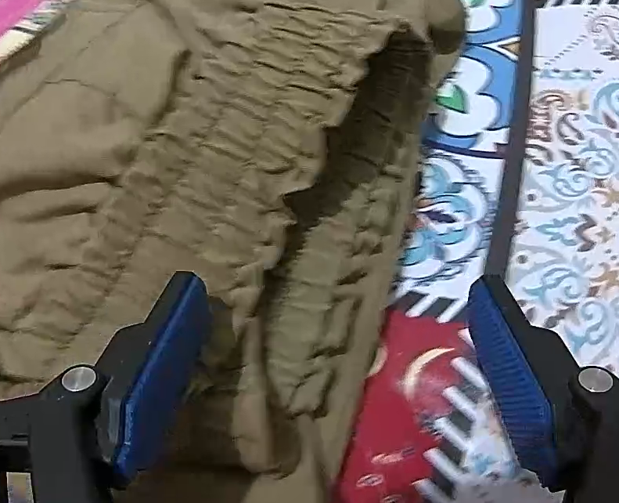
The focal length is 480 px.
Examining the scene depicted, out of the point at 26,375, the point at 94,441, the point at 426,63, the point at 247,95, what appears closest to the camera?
the point at 94,441

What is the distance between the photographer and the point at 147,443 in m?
0.077

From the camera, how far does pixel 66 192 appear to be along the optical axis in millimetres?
143

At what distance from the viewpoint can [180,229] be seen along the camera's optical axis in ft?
0.447

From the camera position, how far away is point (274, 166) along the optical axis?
141mm

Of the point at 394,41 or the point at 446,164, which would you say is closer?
the point at 394,41

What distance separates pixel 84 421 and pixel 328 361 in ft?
0.268

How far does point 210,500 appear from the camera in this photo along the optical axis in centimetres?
11.6

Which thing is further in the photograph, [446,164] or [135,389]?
[446,164]

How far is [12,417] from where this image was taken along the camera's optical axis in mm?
73

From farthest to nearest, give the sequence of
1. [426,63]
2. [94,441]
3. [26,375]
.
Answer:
[426,63] → [26,375] → [94,441]

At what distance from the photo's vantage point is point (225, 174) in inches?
5.54

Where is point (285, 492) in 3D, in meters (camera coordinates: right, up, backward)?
(-0.007, -0.065, -0.118)

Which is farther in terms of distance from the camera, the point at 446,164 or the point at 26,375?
the point at 446,164

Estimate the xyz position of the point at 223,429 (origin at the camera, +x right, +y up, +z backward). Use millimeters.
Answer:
(-22, -46, -118)

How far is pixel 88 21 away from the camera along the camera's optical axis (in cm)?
17.9

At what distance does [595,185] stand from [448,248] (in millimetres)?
62

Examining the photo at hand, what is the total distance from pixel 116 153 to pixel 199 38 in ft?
0.185

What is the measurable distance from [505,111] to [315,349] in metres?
0.130

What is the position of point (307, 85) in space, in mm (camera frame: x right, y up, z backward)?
(-1, 53, -147)

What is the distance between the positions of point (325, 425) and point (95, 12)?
0.189 meters

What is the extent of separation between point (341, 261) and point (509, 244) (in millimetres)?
60

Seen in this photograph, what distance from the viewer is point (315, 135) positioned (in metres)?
0.142
